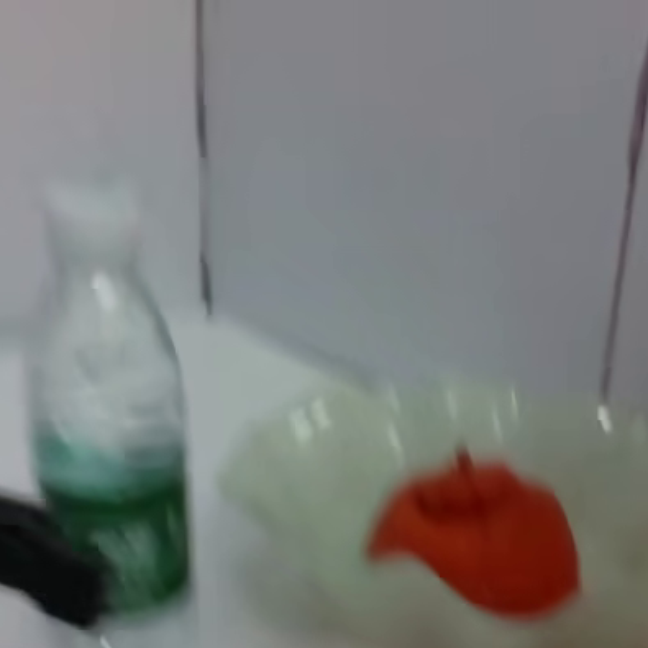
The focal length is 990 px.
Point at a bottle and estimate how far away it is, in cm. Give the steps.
Position in the image: (107, 409)
Edges: (33, 434), (183, 428)
Apparent span = sqrt((183 - 33)^2 + (434 - 428)^2) = 150 px
Real span: about 5.5 cm
Depth = focal length * real span / apparent span = 990 * 5.5 / 150 = 36.3 cm
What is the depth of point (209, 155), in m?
0.80
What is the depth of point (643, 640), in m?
0.40
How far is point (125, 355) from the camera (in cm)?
35.0
